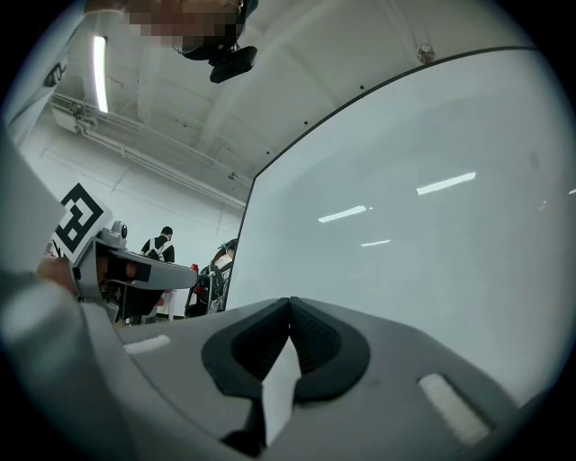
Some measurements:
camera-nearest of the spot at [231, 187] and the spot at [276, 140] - the spot at [276, 140]
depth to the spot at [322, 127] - 32 cm
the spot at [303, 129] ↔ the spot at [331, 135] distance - 259 cm
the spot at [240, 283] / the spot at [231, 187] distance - 334 cm
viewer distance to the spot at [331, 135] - 28 cm
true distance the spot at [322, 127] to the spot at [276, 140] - 274 cm
